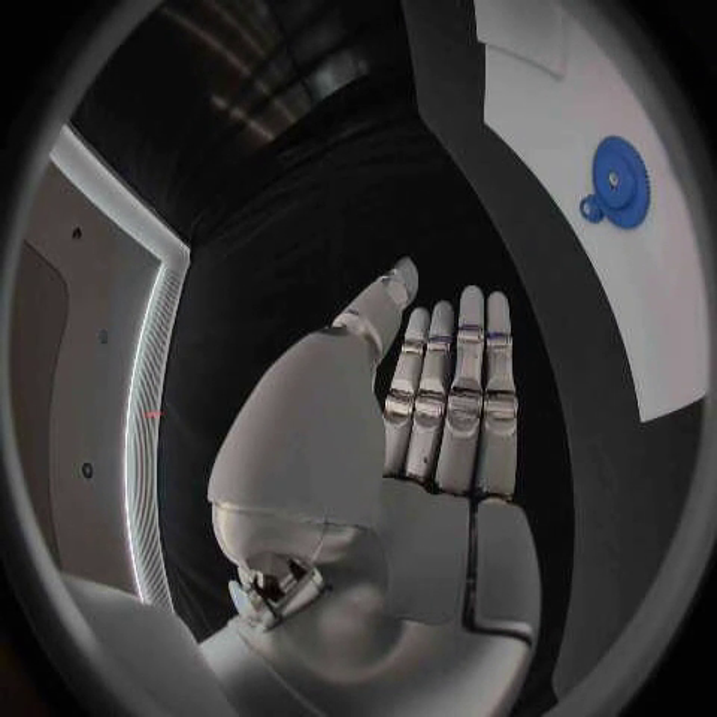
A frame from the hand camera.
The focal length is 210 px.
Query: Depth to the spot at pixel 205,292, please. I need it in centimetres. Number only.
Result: 105.4
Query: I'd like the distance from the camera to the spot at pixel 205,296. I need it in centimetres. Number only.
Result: 104.2
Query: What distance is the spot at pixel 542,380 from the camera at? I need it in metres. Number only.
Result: 0.377
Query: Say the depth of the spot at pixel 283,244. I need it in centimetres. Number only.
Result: 90.5
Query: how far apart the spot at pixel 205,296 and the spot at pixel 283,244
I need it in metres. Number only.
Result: 0.629
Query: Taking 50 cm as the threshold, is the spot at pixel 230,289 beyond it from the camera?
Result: Yes
